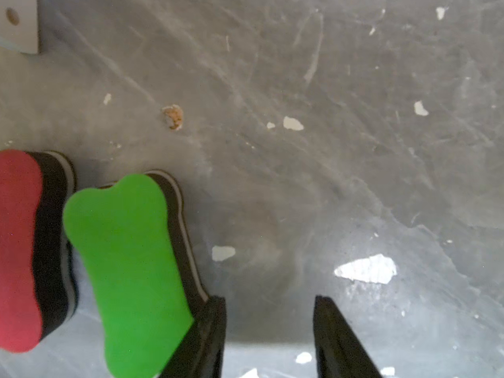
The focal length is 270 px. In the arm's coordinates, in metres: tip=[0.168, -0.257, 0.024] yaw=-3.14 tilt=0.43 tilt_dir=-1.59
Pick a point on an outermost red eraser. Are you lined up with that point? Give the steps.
Outermost red eraser: pixel (5, 192)
Going straight down, the gripper lands at: (265, 280)
Gap right in the picture ~ -0.098 m
Gap up in the picture ~ 0.039 m
Picture right, in the arm's axes = (cos(yaw), sin(yaw)) = (cos(-3.14), sin(-3.14)) = (-1.000, -0.002)
Picture up, in the arm's axes = (-sin(yaw), cos(yaw)) = (0.002, -1.000)
Move = gap right * picture right + gap up * picture up = -0.098 * (-1.000, -0.002) + 0.039 * (0.002, -1.000) = (0.098, -0.039) m
New position = tip + move = (0.168, -0.257) + (0.098, -0.039) = (0.266, -0.296) m
Distance to move = sqrt(0.098**2 + (-0.039)**2) = 0.105 m
Lined up (within 0.02 m)? 0.105 >= 0.02, so no
